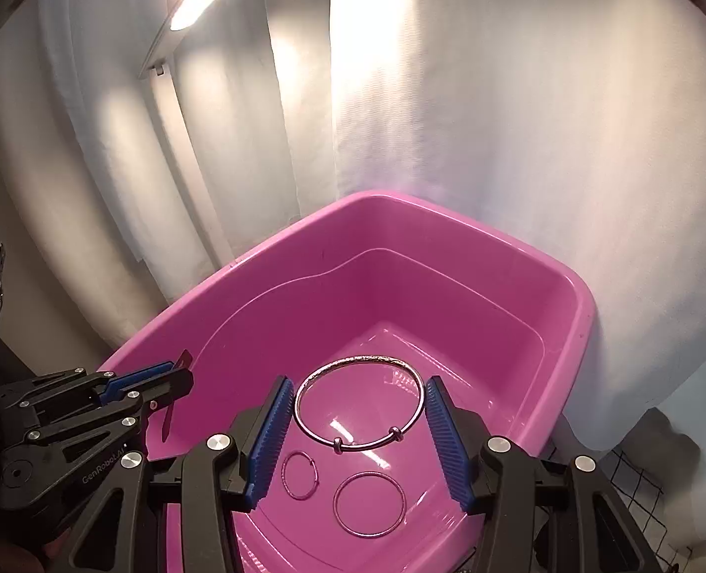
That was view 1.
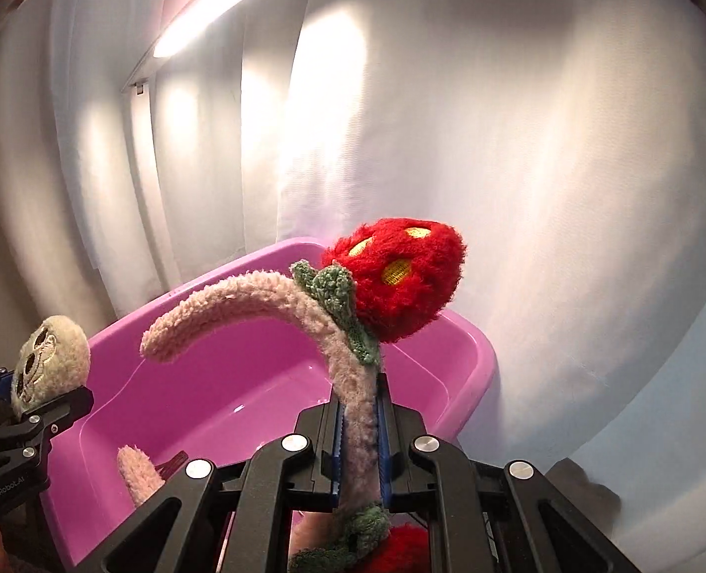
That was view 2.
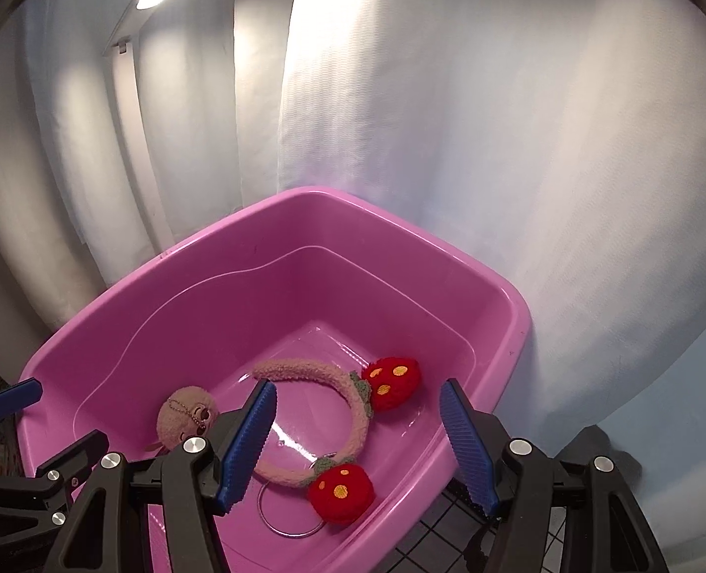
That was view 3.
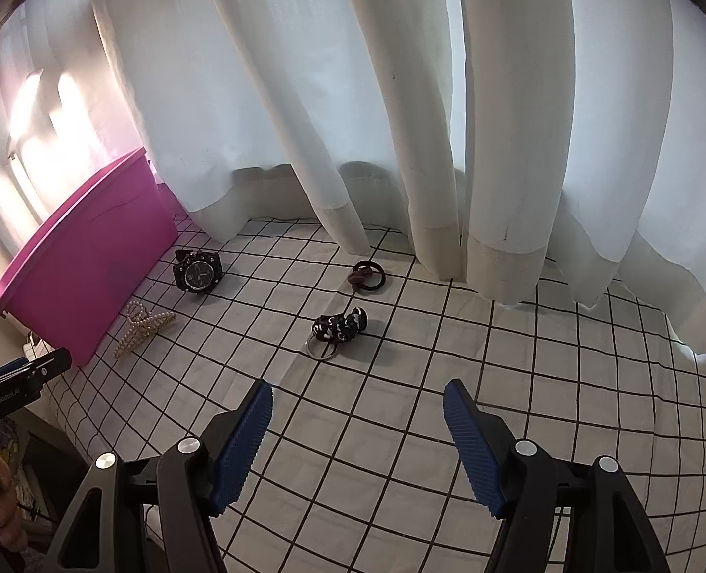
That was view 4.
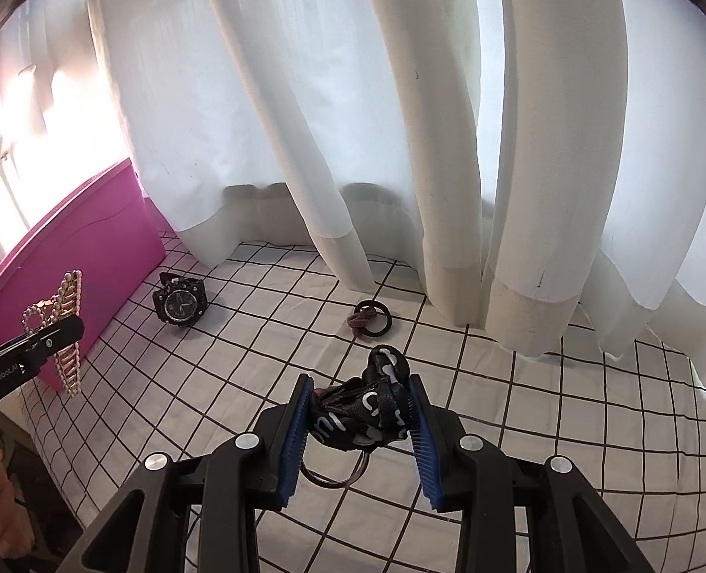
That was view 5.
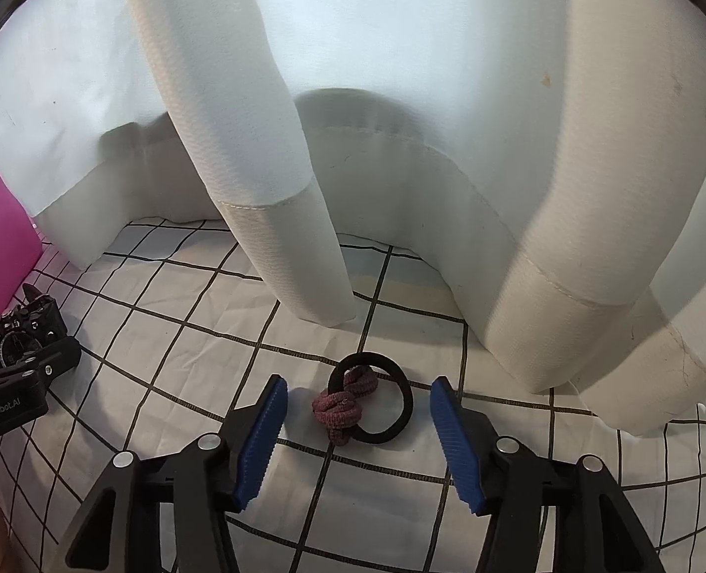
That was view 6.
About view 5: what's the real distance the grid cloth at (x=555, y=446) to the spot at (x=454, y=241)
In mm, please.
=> 174
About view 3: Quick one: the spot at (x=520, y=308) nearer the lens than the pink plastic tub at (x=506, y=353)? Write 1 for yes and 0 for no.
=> 0
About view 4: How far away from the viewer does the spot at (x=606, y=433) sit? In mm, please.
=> 167
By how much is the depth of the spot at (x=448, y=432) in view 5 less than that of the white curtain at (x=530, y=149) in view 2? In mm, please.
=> 99
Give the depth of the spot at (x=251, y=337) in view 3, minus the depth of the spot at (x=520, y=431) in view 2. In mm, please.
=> 152
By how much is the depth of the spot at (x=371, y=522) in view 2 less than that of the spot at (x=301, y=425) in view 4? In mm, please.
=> 152
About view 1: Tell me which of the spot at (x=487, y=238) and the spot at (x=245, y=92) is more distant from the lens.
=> spot at (x=245, y=92)
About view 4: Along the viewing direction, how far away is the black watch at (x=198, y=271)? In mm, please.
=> 354
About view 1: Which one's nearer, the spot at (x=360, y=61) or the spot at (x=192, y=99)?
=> spot at (x=360, y=61)
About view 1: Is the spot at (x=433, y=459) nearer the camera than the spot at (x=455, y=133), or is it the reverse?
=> spot at (x=455, y=133)
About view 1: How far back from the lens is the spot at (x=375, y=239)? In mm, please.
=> 332
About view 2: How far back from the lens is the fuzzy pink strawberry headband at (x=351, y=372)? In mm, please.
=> 103
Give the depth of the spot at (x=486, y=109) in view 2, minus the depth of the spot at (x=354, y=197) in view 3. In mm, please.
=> -81
